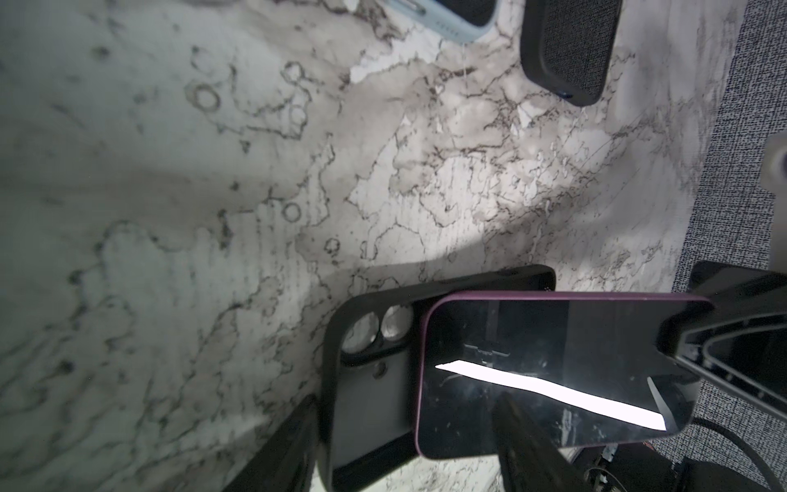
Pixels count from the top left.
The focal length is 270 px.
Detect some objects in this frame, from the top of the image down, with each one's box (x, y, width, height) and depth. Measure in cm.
1. black phone case: [520, 0, 102, 107], 13.0 cm
2. black phone case: [317, 265, 238, 227], 10.6 cm

